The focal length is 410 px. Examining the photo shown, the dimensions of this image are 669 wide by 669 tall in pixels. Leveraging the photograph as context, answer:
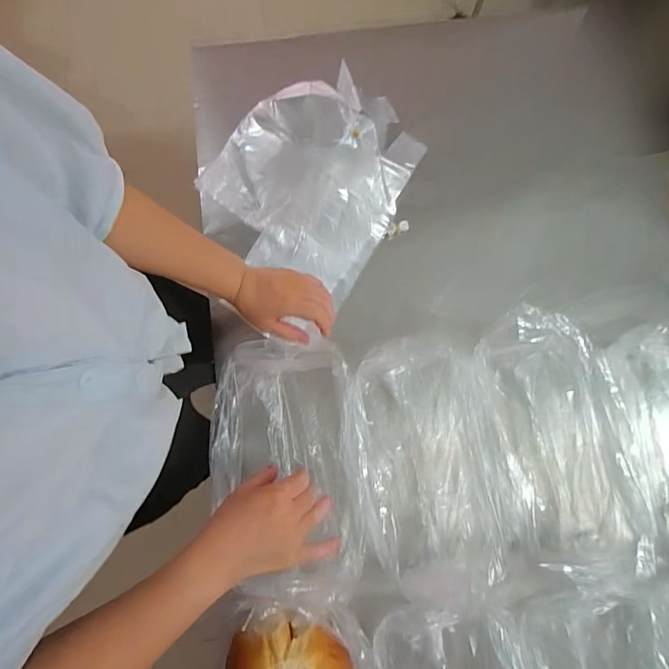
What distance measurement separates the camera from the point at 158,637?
353 millimetres

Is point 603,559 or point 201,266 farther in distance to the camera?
point 603,559

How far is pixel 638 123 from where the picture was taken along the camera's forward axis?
1.851 metres

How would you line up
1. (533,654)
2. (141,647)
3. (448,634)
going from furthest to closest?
(448,634), (533,654), (141,647)

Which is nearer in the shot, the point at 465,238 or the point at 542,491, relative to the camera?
the point at 542,491

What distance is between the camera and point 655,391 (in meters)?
0.644

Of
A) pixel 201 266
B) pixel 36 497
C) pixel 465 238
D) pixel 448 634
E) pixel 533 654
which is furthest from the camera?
pixel 465 238

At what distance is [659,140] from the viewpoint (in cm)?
183.4

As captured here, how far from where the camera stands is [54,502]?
0.239 m

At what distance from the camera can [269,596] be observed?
50.1 centimetres

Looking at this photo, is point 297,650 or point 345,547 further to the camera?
point 345,547

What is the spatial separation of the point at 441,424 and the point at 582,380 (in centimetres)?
23.1

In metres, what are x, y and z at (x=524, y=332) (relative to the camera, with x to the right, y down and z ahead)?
(0.242, -0.002, 0.525)

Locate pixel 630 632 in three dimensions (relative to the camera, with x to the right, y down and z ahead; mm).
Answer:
(412, 414, 575)

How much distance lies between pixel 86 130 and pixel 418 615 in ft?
2.138

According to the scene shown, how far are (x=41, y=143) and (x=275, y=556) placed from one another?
406 millimetres

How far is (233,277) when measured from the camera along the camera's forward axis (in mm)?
476

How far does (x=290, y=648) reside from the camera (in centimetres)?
47.5

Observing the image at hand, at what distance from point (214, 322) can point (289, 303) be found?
31.0cm

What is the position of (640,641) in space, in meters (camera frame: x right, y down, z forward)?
(0.424, 0.425, 0.572)

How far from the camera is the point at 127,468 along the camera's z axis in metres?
0.309

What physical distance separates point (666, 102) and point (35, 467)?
2.466 meters

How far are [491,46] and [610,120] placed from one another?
1.477 m
